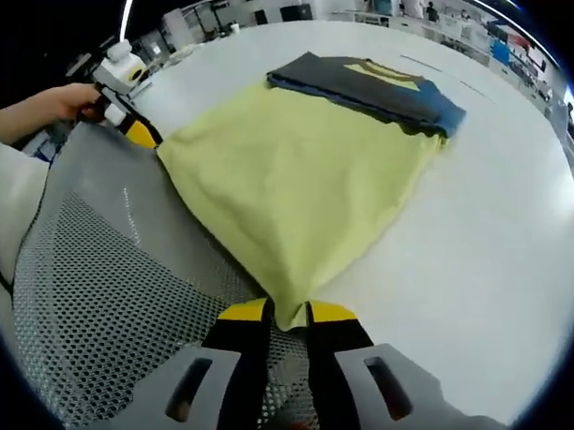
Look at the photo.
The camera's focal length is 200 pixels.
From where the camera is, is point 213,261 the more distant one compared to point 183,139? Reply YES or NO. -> NO.
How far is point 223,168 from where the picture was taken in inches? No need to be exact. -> I'd say 8in.
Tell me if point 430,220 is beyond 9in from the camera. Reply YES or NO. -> NO.
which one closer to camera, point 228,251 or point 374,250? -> Point 374,250, by the look of it.
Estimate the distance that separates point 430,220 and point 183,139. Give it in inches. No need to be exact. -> Around 13in, point to point.
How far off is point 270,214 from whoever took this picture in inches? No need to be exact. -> Around 6in.
